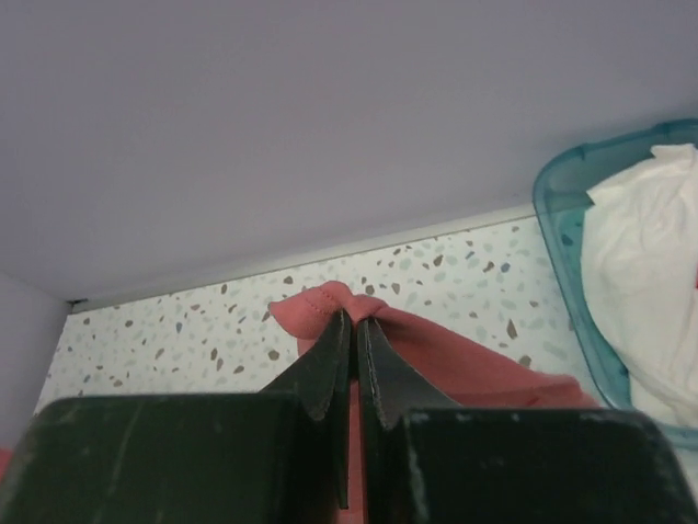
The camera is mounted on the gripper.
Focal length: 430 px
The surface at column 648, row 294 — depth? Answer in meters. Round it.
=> 0.49
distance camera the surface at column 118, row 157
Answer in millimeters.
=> 553
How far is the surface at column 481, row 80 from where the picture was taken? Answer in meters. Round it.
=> 0.47
